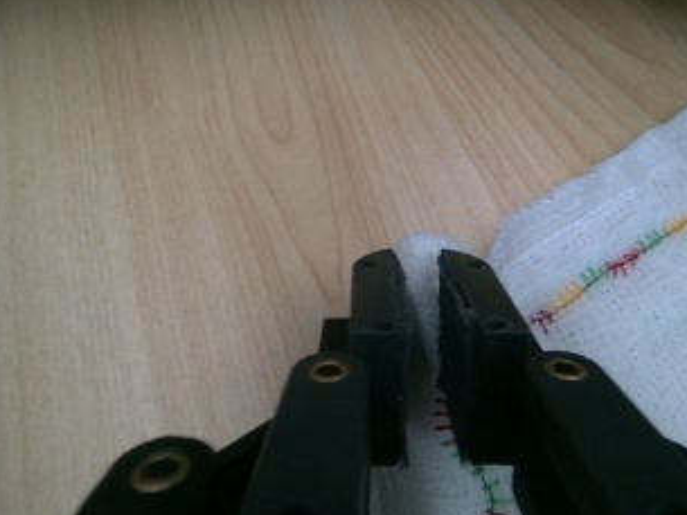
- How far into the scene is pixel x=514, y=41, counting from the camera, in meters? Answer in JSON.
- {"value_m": 0.161}
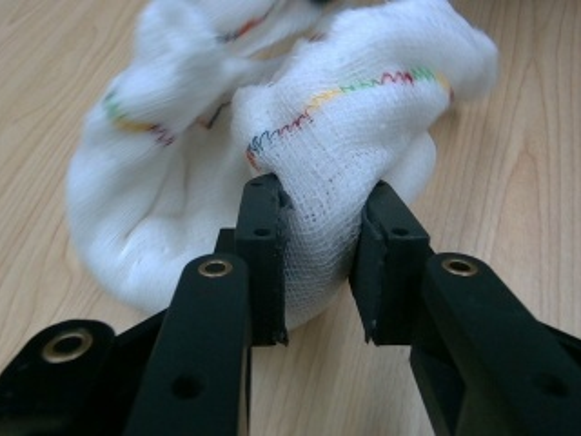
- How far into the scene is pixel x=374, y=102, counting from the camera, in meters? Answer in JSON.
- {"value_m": 0.096}
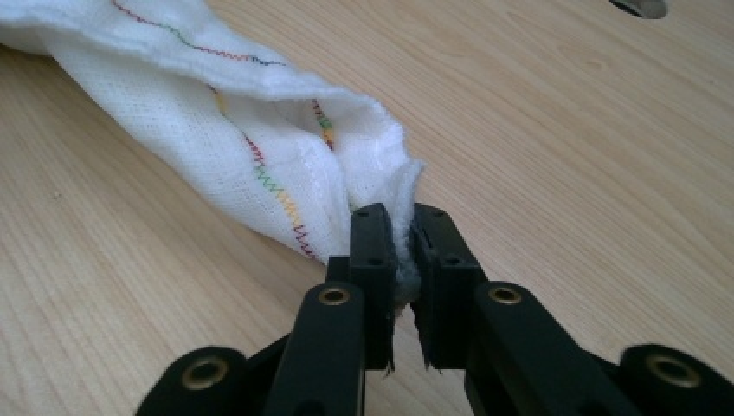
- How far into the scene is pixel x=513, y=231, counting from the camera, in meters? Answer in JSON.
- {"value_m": 0.161}
